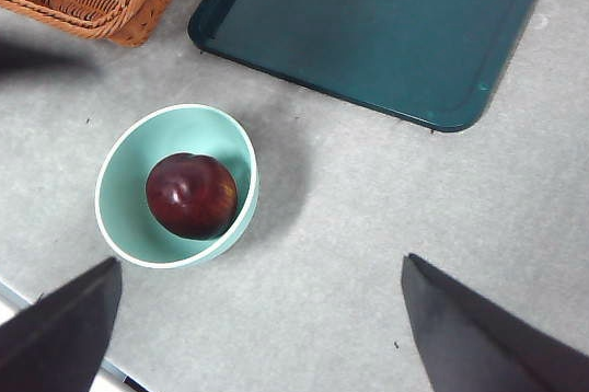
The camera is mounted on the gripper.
1. width of the plum? No need to be exact. Tell me briefly.
I'd put it at 63 mm.
2. The dark green tray — depth? No need to be exact. Tell me briefly.
Looks like 412 mm.
